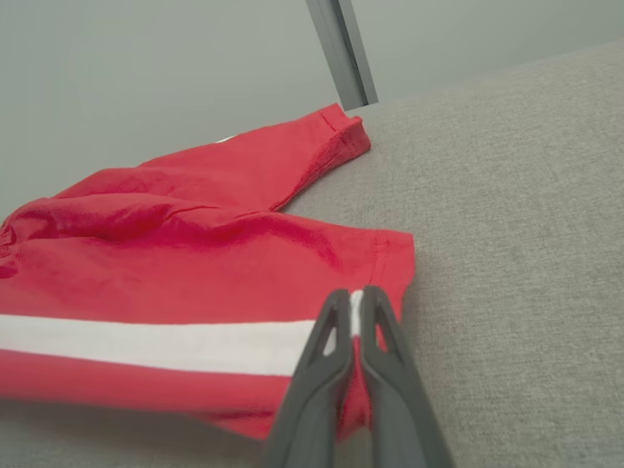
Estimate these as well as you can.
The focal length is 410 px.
Tell me the distance between the camera and the spot at pixel (519, 249). Measure in inches. Return JSON.

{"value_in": 7}

Tell me the distance between the camera and the spot at pixel (406, 272). Measure in inches. Return JSON.

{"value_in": 7}

Tell me the distance between the camera and the spot at pixel (587, 227). Measure in inches. Return JSON.

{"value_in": 7}

Tell me the distance between the camera and the spot at pixel (520, 123). Measure in inches. Return JSON.

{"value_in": 10}

Tell me the distance between the camera and the spot at pixel (57, 433). Measure in inches. Return JSON.

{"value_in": 8}

Tell me the distance between the camera and the spot at pixel (414, 309). Measure in inches. Return JSON.

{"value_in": 7}

Looking at this photo, what's the depth of the spot at pixel (47, 151), in inches? Return JSON.

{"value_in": 36}

